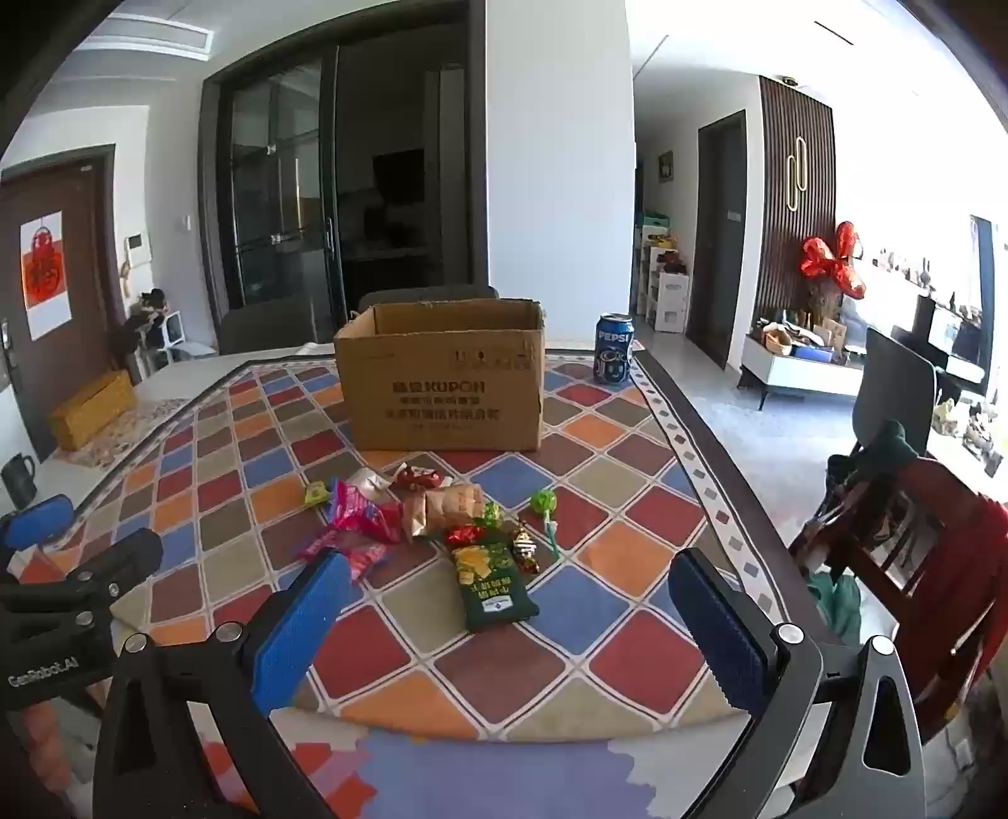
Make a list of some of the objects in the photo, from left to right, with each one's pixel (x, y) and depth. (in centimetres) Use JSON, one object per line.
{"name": "gray chair", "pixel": [287, 322], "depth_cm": 98.2}
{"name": "red wrapped candy", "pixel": [409, 477], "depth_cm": 39.4}
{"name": "brown snack package", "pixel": [429, 512], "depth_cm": 32.5}
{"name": "gray chair", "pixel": [453, 292], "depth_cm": 90.3}
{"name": "red wrapped candy", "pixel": [460, 537], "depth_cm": 32.0}
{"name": "cardboard box", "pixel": [469, 374], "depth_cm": 40.5}
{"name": "green snack bag", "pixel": [492, 590], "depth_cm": 26.7}
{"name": "green lollipop", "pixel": [544, 502], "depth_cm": 35.4}
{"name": "blue pepsi can", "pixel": [615, 332], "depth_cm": 58.4}
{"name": "red balloon", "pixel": [818, 257], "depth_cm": 173.9}

